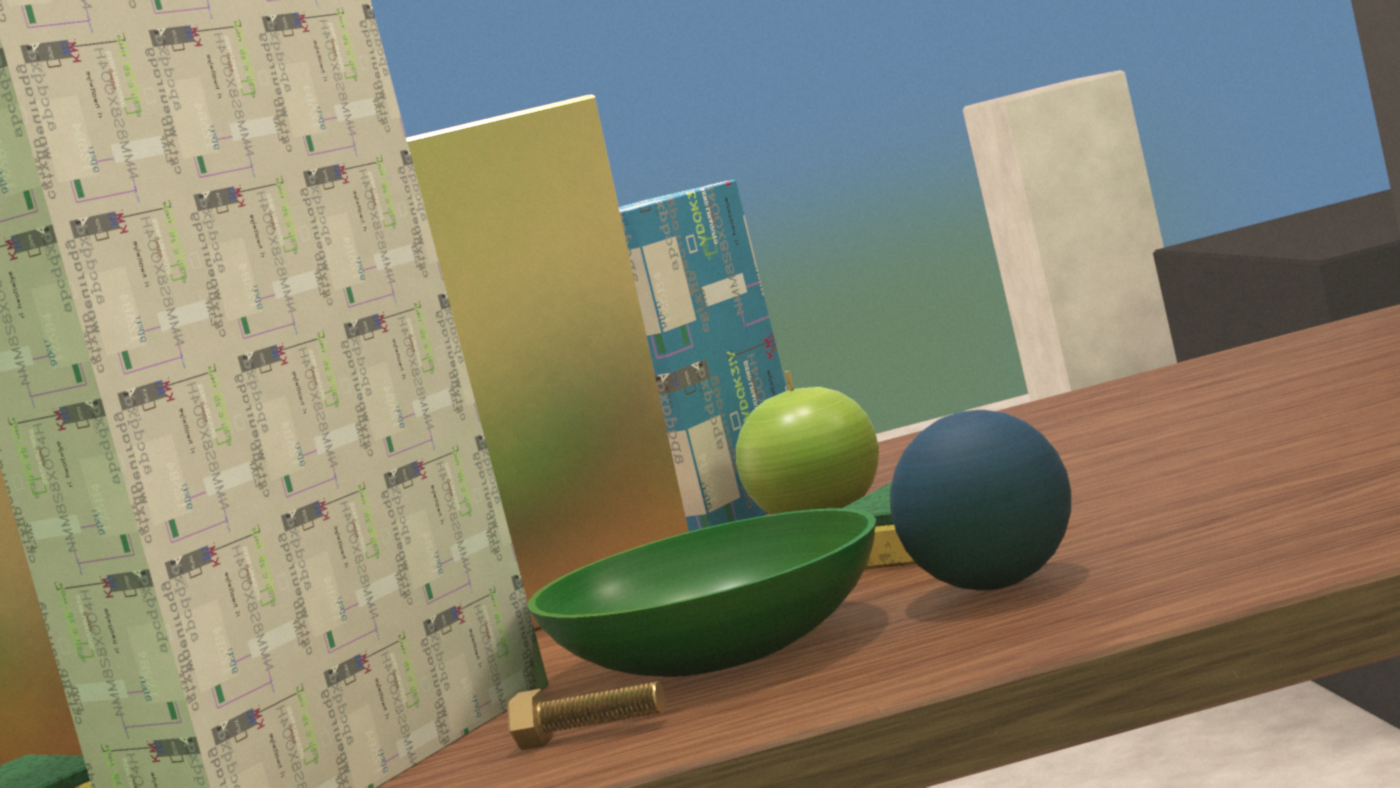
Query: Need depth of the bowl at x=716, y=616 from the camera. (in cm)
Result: 81.1
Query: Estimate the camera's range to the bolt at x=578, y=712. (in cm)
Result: 79.8
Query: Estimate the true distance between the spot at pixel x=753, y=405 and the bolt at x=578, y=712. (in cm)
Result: 39.0
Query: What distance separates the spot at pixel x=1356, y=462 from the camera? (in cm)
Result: 93.7
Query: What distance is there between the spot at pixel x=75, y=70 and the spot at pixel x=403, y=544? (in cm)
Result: 21.5
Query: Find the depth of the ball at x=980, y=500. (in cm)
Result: 83.5
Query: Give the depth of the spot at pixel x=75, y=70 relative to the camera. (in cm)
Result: 73.1
